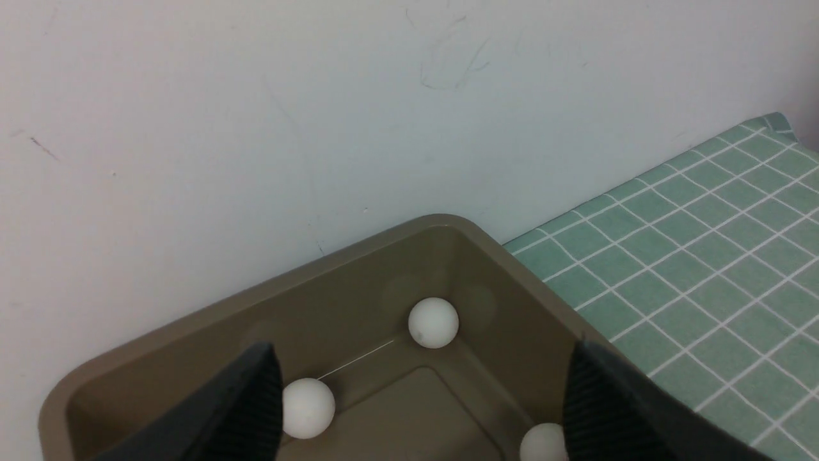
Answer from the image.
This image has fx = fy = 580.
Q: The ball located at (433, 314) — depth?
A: 45.5 cm, roughly.
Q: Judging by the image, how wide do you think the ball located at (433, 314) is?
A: Close to 4.0 cm.
